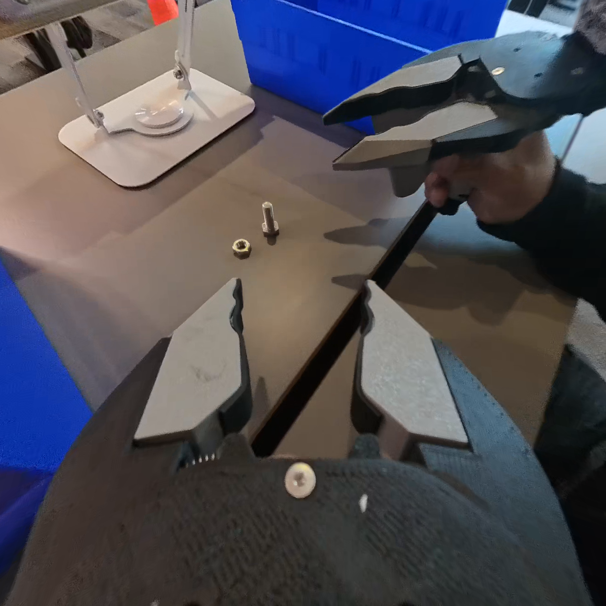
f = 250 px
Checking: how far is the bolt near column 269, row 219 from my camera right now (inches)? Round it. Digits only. 10
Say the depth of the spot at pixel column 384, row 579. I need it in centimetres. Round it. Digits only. 4
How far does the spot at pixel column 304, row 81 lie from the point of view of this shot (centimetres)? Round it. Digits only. 34
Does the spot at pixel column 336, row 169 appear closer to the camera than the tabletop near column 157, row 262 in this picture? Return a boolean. True
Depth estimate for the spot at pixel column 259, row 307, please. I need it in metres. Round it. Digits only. 0.24
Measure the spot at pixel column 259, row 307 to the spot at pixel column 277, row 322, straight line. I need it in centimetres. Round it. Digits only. 2
